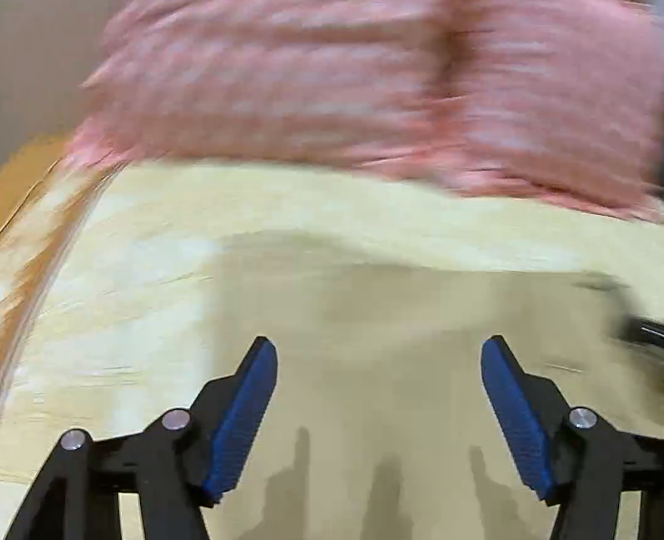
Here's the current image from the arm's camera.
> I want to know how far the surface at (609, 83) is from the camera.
I'd say 39.3 centimetres.
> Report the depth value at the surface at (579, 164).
Maybe 44.9 centimetres.
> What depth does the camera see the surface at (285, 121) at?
It's roughly 41.1 centimetres from the lens.
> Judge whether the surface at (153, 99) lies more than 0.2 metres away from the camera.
Yes
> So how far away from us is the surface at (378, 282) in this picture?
The camera is 29.8 centimetres from the surface at (378, 282).
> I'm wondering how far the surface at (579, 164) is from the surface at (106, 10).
About 74.1 centimetres apart.
